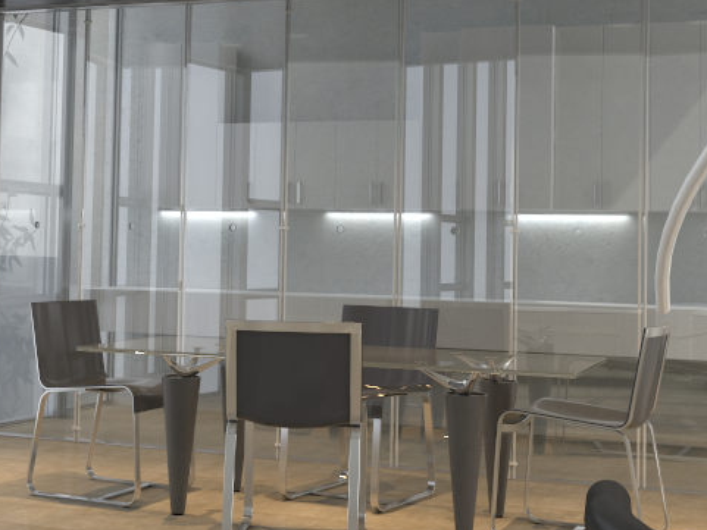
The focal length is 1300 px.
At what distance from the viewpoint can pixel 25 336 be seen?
8.08 meters

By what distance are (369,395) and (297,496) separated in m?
0.68

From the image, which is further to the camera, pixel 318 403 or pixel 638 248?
pixel 638 248

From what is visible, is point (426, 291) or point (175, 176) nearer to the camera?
point (426, 291)

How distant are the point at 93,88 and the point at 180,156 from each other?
0.72m

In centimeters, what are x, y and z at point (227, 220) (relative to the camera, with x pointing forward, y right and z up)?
(764, -74, 26)

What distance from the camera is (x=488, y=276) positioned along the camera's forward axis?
713cm

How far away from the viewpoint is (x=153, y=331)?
25.6 feet

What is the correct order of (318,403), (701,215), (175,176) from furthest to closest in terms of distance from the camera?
1. (175,176)
2. (701,215)
3. (318,403)

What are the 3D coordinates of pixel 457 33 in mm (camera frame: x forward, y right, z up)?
(7191, 576, 1285)

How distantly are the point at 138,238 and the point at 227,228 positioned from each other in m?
0.59

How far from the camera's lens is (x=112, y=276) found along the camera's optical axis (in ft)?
25.8

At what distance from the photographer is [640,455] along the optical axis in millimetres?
6932

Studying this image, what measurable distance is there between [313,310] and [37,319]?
177cm

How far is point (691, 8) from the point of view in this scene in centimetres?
681

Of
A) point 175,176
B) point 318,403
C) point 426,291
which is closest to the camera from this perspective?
point 318,403

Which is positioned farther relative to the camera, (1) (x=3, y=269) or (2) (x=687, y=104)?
(1) (x=3, y=269)

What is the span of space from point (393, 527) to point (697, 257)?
2.23 m

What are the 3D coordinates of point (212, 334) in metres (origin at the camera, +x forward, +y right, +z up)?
(7.68, -0.83, -0.41)

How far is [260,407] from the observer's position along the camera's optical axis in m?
5.21

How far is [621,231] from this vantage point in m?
6.94

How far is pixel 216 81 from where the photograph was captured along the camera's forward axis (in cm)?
767

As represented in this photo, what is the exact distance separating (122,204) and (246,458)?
8.45ft
